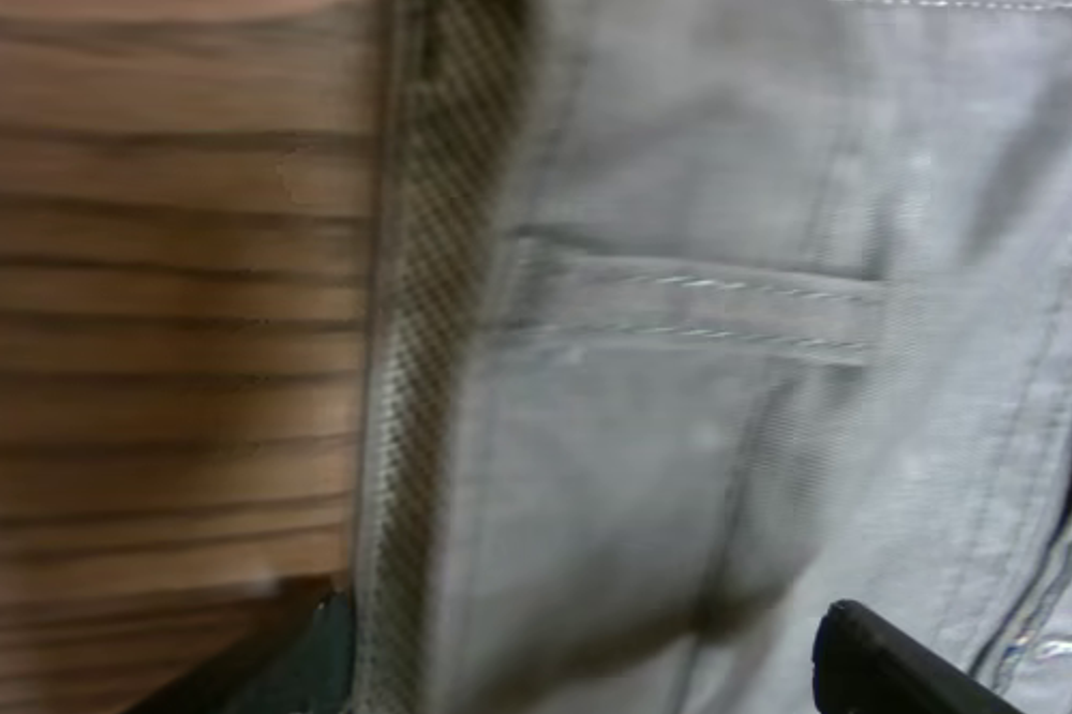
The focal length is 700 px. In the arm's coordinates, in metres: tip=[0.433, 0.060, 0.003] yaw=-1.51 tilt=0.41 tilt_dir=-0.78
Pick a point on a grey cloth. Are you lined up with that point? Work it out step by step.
Grey cloth: pixel (852, 194)
Going straight down, the gripper lands at: (555, 577)
Error right in the picture: about 0.050 m
Error up in the picture: about 0.060 m
Picture right, in the arm's axes = (cos(yaw), sin(yaw)) = (cos(-1.51), sin(-1.51)) = (0.061, -0.998)
Picture up, in the arm's axes = (-sin(yaw), cos(yaw)) = (0.998, 0.061)
Move = error right * picture right + error up * picture up = 0.050 * (0.061, -0.998) + 0.060 * (0.998, 0.061) = (0.063, -0.046) m
Goal = tip + move = (0.433, 0.060) + (0.063, -0.046) = (0.496, 0.014) m
Distance to move = sqrt(0.063^2 + (-0.046)^2) = 0.078 m
Lined up (within 0.02 m)? 0.078 >= 0.02, so no
